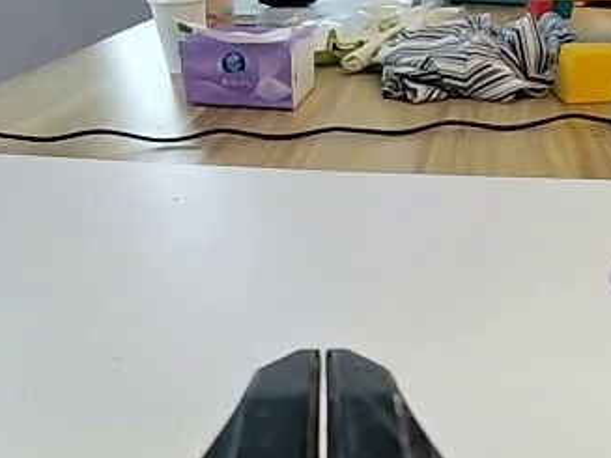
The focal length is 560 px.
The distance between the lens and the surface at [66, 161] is 48.6 cm.
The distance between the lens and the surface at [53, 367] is 26.5 cm.
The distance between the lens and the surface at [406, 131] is 55.4 cm.
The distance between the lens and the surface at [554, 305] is 28.5 cm.
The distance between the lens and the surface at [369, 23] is 85.9 cm.
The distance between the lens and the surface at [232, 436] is 7.0 cm.
